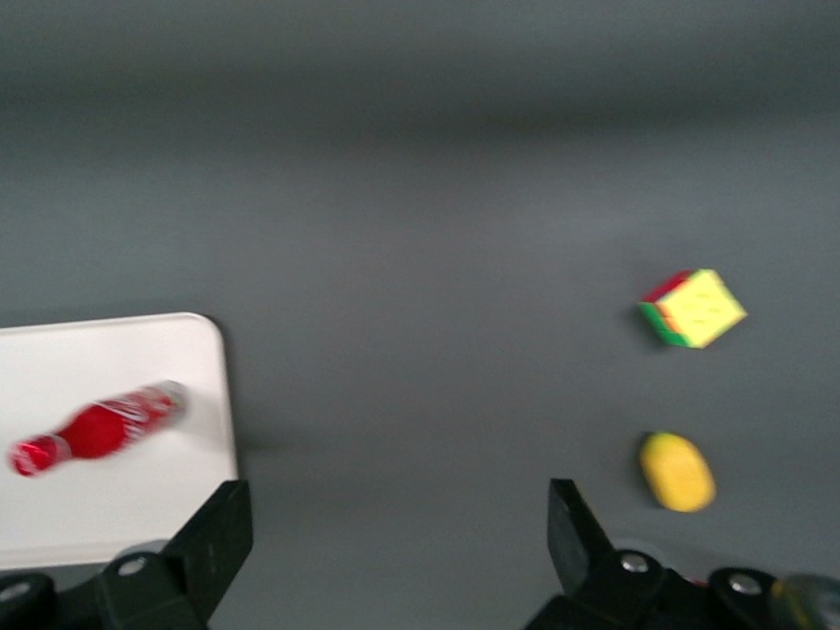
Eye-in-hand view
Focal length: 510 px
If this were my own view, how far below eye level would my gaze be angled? 87°
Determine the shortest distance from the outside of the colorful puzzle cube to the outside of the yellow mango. 8.8 cm
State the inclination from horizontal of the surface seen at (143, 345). 1°
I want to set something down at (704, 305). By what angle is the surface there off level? 2°
